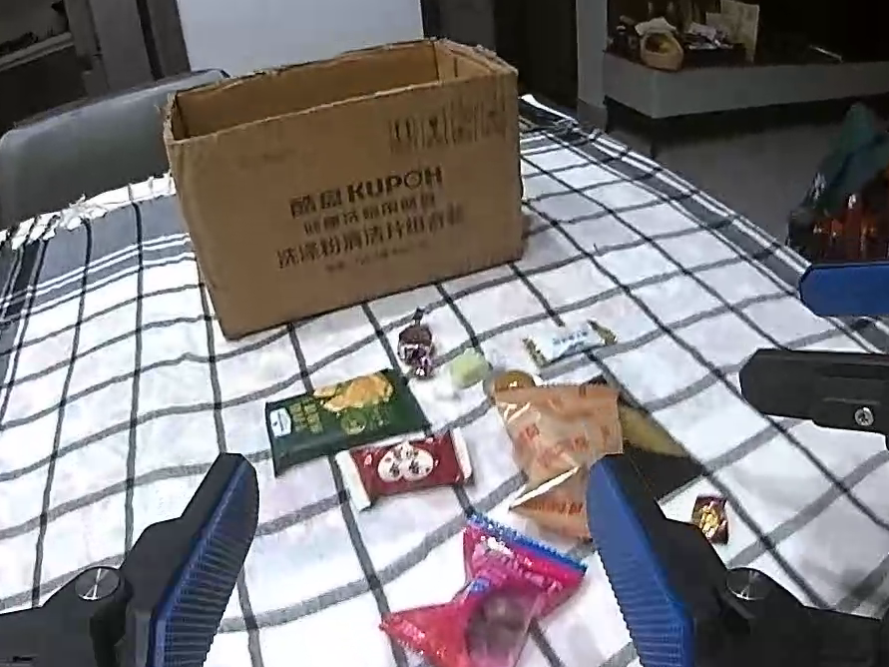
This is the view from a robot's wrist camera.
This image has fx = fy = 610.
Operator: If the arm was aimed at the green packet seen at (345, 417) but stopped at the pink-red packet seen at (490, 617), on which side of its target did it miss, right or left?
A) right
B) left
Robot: A) right
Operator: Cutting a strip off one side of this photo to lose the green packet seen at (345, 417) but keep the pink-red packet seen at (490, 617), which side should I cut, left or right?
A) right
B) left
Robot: B) left
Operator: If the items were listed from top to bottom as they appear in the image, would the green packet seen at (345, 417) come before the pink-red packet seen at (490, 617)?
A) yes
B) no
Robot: A) yes
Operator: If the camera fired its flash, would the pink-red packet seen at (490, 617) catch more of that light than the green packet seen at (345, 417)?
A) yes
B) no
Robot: A) yes
